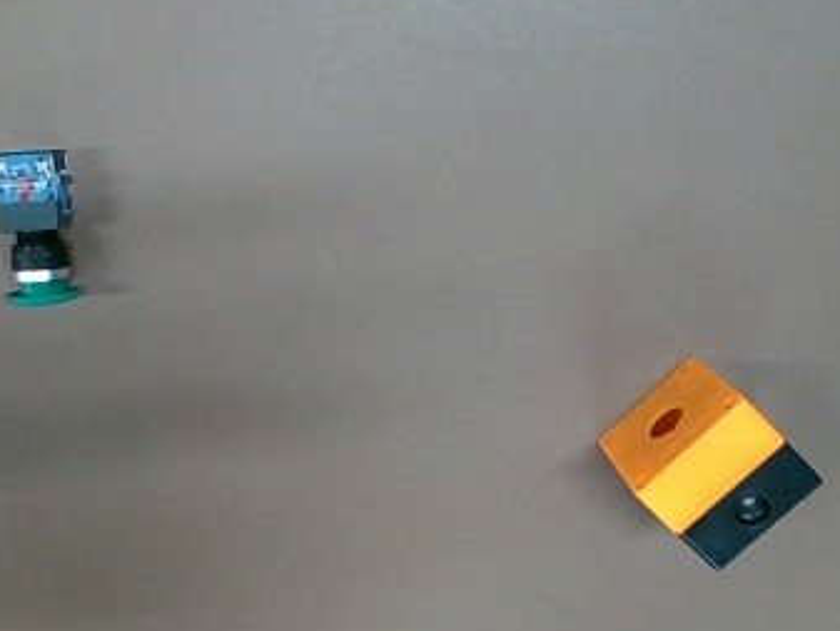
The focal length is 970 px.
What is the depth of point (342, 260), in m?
0.517
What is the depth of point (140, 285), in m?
0.521
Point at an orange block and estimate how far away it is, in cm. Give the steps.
Pixel: (694, 437)
Edge pixels: (636, 494), (741, 395)
Size in the image = √((741 − 636)² + (494 − 395)²) = 144 px
Physical size ≈ 7.0 cm
Distance from the camera = focal length × physical size / size in the image = 970 × 7.0 / 144 = 47.2 cm
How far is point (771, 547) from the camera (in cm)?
57.1
